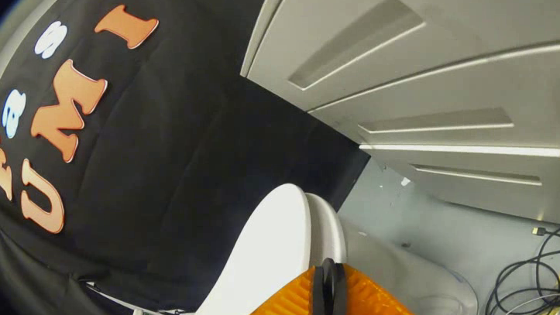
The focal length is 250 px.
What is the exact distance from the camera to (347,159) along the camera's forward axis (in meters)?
1.233

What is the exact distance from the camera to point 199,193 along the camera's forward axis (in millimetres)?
1063

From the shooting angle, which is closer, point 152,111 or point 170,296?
point 152,111

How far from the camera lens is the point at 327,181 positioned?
1236mm

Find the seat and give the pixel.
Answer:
(328,231)

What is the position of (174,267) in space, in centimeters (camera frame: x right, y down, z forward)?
(-57.1, 62.3, 111.3)

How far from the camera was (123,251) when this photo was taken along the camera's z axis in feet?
3.304

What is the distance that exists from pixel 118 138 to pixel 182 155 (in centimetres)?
30.7

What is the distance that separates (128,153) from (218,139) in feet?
1.334

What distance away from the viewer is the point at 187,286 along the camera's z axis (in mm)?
1168

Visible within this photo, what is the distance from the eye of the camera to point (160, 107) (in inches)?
37.03

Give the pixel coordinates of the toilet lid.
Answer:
(262, 258)

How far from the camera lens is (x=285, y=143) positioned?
1.125 metres

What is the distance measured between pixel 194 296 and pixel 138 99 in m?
1.201

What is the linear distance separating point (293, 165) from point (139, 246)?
2.932ft

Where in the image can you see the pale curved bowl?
[437, 289]

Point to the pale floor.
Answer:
(444, 227)

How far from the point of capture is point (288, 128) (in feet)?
3.652

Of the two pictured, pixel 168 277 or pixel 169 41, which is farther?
pixel 168 277

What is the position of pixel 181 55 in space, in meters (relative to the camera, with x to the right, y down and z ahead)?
(-0.425, -0.478, 0.919)
